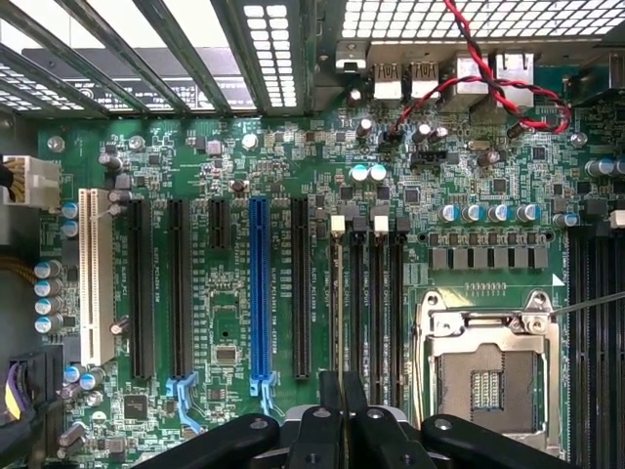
How far do you reckon the spot at pixel (538, 353) is from the spot at pixel (167, 68) in inches? Just the number.

9.6

How far does the spot at pixel (32, 424) sit from the spot at pixel (580, 245) in inches? Just the number.

10.4

Please report the distance between the lens and the spot at pixel (32, 424). [inches] Just the number.

5.9

